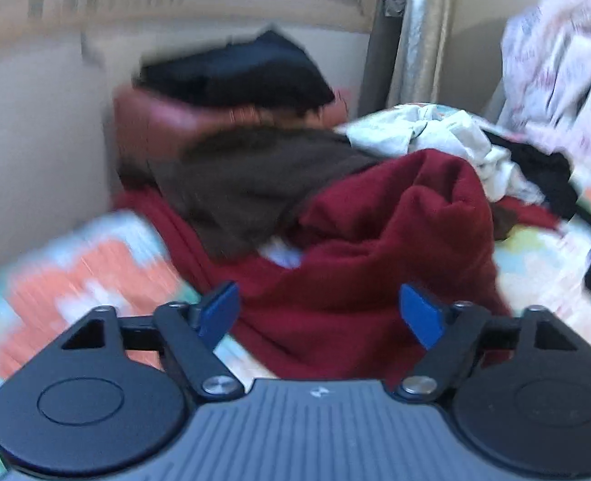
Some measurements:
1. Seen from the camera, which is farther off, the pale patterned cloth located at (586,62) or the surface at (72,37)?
The pale patterned cloth located at (586,62)
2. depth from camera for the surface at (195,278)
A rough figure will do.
29 centimetres
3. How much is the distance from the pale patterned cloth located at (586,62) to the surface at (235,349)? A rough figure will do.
113 centimetres
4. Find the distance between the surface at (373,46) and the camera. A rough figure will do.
113 centimetres
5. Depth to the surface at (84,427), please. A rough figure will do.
5 centimetres
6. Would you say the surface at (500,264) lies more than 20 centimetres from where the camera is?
Yes
